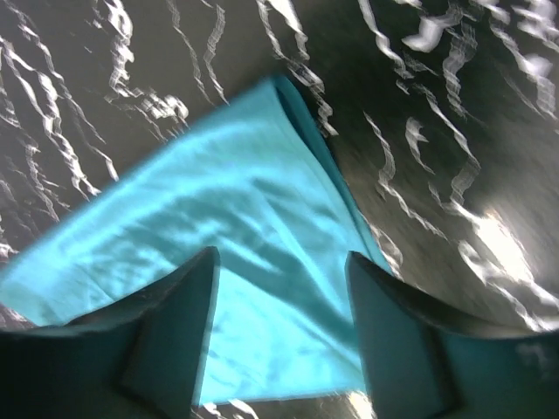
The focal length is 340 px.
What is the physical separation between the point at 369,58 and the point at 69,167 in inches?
11.22

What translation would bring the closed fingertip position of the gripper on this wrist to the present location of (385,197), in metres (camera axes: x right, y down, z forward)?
(0.063, -0.029, 0.056)

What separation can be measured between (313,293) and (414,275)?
2.91 inches

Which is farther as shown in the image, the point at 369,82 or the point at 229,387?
the point at 229,387

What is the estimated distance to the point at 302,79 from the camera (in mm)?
200

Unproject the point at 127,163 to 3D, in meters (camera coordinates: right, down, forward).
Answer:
(-0.131, -0.042, 0.285)

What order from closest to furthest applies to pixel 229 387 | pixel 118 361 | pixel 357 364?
pixel 118 361
pixel 357 364
pixel 229 387

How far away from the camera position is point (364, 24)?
0.580ft

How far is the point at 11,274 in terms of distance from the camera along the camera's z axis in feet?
1.462

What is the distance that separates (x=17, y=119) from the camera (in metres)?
0.324

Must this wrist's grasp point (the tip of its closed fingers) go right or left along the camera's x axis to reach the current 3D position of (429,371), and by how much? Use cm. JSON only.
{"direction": "right", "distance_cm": 3.2}

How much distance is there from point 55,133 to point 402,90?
0.301 m

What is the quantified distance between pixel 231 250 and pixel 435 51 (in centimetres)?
19.0

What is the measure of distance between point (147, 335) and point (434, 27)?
181 millimetres

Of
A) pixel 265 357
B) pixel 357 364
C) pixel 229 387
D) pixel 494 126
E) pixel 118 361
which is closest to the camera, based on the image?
pixel 118 361

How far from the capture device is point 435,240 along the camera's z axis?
0.661ft

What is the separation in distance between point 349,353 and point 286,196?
130 mm

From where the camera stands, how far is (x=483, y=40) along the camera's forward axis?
0.159 metres

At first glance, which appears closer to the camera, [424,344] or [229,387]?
[424,344]

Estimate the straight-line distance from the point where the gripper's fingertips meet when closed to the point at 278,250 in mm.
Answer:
102

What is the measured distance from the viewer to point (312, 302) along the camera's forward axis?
0.256m

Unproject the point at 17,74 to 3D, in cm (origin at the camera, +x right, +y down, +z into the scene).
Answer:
(-23.8, -12.4, 30.2)

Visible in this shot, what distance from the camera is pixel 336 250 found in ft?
0.758

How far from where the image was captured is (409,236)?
207mm

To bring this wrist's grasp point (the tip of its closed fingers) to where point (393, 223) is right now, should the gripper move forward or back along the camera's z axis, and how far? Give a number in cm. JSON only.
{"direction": "forward", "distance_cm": 5.9}

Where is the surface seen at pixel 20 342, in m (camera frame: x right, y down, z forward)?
(-0.034, 0.017, 0.043)

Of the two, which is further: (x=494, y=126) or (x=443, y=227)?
(x=443, y=227)
